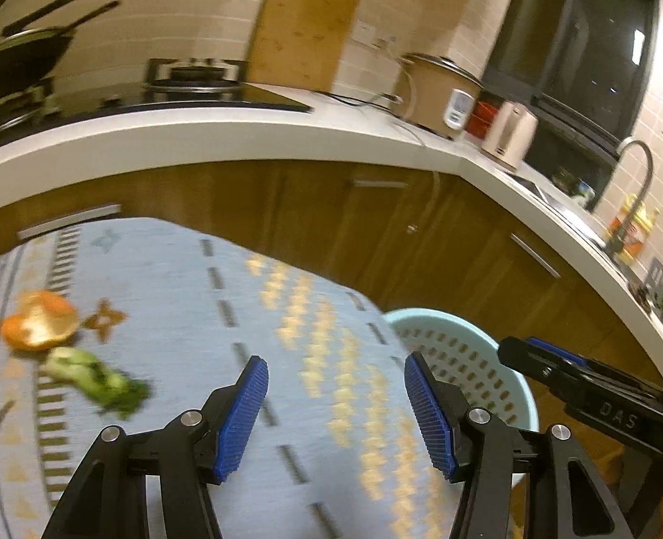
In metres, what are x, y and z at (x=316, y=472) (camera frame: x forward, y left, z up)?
(0.145, 0.010, -0.121)

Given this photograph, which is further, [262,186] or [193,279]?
[262,186]

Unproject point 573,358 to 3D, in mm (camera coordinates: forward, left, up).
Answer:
(118, -137, -48)

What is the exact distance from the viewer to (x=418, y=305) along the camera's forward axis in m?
0.829

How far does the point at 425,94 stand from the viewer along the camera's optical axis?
2.340 feet

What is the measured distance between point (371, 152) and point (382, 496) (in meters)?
0.452

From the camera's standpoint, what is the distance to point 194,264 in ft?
0.800

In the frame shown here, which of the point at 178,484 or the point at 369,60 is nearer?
the point at 178,484

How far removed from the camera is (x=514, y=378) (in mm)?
340

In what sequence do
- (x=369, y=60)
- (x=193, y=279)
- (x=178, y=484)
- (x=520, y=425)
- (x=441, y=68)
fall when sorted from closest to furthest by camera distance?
(x=178, y=484), (x=193, y=279), (x=520, y=425), (x=441, y=68), (x=369, y=60)

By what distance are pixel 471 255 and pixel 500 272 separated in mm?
87

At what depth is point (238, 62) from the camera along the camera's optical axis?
49.2 centimetres

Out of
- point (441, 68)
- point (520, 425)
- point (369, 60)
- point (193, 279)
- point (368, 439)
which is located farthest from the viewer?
point (369, 60)

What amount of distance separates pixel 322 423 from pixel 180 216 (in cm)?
30.8

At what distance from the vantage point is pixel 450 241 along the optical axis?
708 millimetres

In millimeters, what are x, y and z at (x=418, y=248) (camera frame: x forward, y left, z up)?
(795, -244, 60)

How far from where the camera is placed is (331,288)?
0.284 meters

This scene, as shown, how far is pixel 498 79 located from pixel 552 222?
95.5 centimetres

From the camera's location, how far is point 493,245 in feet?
2.008

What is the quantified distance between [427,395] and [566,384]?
9.2 cm

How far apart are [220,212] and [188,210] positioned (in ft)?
0.155

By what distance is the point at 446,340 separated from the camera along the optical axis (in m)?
0.412

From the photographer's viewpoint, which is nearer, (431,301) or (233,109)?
(233,109)
